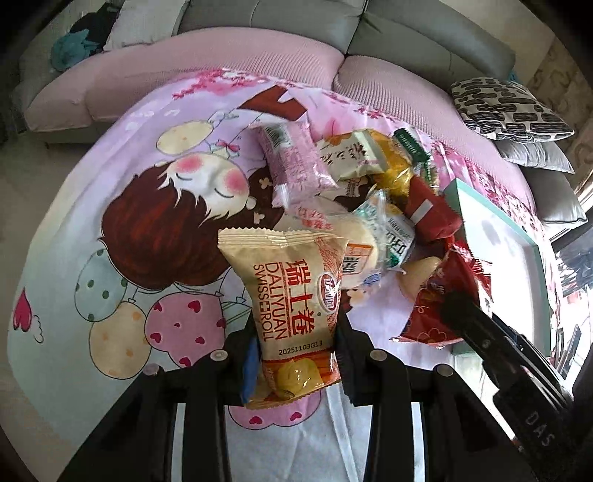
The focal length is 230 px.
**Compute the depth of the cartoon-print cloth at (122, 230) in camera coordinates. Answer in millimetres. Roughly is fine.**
157

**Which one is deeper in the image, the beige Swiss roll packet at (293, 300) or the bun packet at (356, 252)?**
bun packet

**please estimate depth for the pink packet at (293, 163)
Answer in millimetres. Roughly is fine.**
189

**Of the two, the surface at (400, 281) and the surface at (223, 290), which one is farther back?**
surface at (400, 281)

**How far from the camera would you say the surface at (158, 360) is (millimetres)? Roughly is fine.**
131

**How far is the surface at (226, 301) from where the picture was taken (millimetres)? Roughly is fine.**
162

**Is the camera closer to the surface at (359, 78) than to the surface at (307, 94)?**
no

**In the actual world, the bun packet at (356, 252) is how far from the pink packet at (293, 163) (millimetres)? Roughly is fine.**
99

